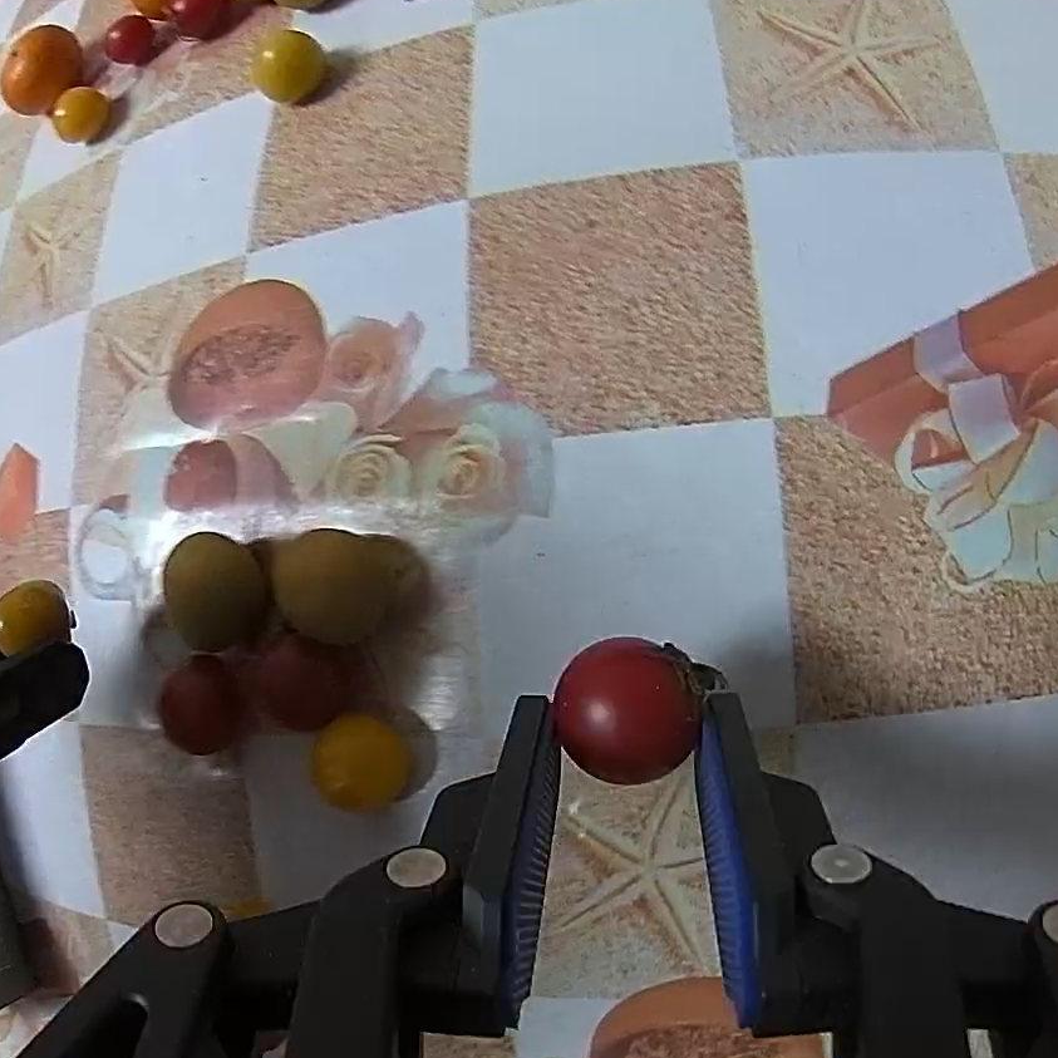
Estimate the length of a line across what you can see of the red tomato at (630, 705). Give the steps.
Actual size ≈ 2.2 cm
Edges: (595, 777), (661, 644)
Apparent size = √((661 − 595)² + (777 − 644)²) = 148 px
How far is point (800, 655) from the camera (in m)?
0.154
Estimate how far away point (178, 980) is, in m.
0.052
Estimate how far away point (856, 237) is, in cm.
16.1
